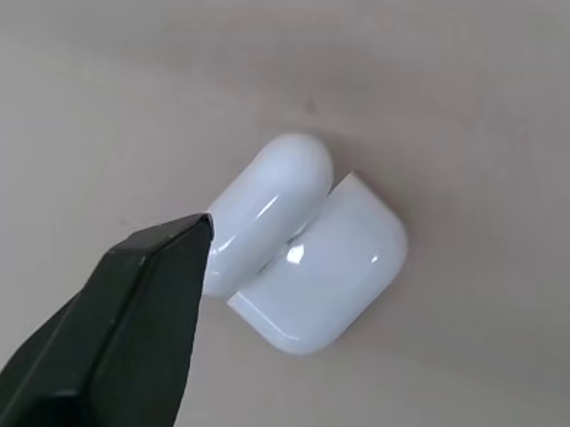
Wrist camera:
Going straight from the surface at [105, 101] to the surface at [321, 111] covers 6 cm.
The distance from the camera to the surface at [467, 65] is 14 cm.
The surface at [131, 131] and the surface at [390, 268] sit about 8 cm from each other.
